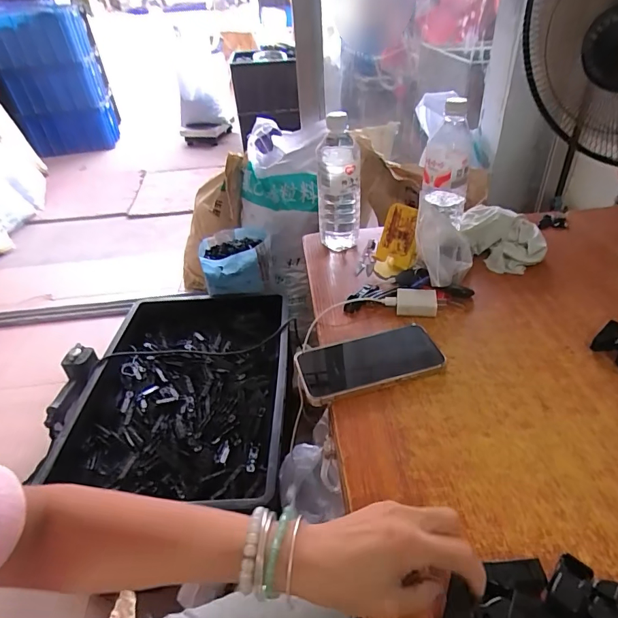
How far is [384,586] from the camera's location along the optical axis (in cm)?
26.8

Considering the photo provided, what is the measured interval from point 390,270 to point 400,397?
0.813 feet

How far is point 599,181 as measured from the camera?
1.34 meters

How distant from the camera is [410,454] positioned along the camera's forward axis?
1.338 ft

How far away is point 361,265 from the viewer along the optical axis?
0.68m

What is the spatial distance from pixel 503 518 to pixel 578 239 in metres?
0.57

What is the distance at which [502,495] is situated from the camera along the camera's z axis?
1.202 feet

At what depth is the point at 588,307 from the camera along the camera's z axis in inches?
21.96

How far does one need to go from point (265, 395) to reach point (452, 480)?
0.58 meters

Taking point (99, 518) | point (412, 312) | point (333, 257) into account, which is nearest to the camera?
point (99, 518)

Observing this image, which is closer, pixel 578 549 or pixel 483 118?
pixel 578 549

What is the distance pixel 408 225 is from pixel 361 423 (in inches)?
12.76

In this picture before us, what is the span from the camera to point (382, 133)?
1436 millimetres

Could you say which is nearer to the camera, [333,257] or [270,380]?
[333,257]

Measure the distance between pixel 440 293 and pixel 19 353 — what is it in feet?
5.31

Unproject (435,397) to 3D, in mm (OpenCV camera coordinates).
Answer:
(138, 96, 457)

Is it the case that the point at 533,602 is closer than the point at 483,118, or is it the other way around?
the point at 533,602

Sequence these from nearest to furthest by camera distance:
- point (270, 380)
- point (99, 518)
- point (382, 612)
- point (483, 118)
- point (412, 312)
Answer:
point (382, 612) → point (99, 518) → point (412, 312) → point (270, 380) → point (483, 118)

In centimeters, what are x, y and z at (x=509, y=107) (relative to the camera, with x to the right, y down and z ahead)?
(69.5, -69.7, 145.0)

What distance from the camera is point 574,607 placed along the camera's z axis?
0.27 metres

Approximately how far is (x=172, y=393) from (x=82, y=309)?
979 mm

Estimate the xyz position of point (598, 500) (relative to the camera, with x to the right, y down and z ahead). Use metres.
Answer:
(0.249, 0.165, 0.357)

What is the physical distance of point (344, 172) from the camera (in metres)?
0.64
